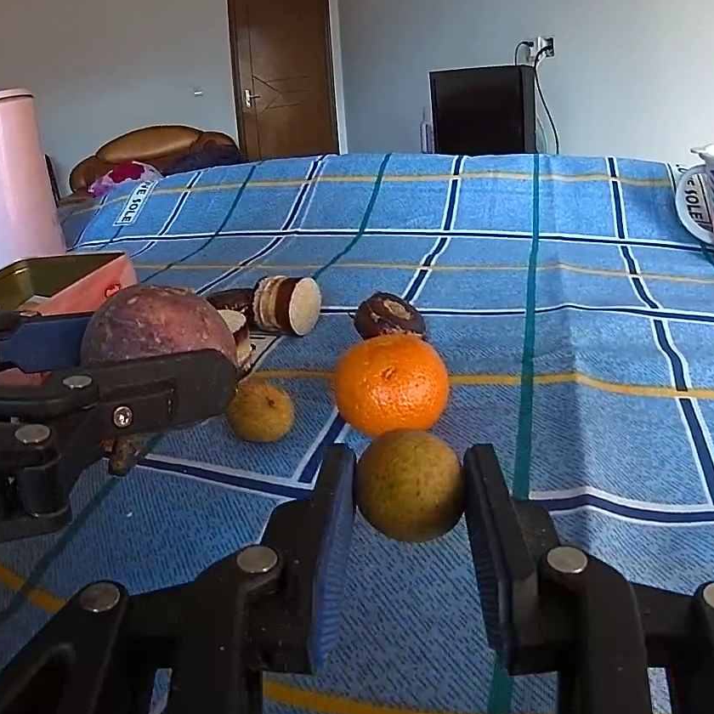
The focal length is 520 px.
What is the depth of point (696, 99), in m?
1.101
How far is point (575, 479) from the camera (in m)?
0.170
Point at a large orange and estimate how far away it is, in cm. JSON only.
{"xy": [391, 382], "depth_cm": 19.5}
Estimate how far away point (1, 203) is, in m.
0.438
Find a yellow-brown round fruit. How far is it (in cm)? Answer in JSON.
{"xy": [410, 489], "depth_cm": 10.6}
